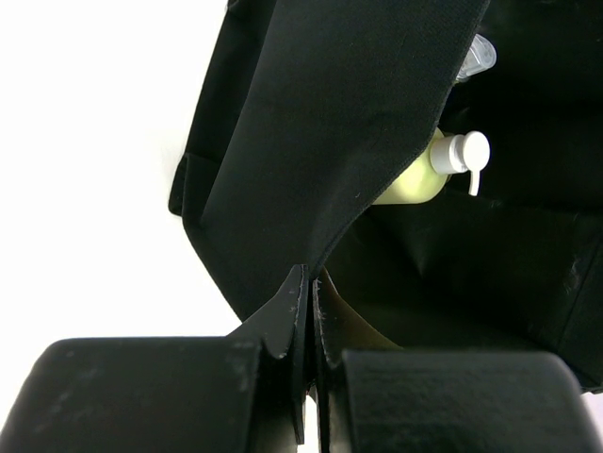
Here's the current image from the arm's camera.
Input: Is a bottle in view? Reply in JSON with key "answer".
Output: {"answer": "yes"}
Input: What's the depth of the surface at (514, 340) in this frame? [m] Leave out the unit.
Output: 0.276
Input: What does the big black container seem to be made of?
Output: It seems to be made of fabric.
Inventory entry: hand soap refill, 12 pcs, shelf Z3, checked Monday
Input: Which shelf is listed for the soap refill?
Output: Shelf Z3
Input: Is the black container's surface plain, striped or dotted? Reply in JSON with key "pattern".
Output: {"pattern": "plain"}
Input: How far from the camera would you say the yellow-green bottle at (415, 179) is? [m] Leave out the unit.
Output: 0.305
